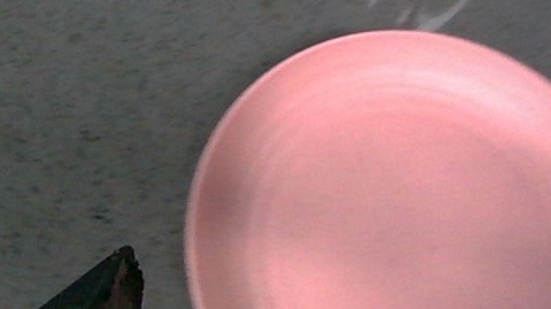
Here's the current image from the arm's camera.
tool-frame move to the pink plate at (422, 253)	right: 30 mm, down: 141 mm, forward: 172 mm
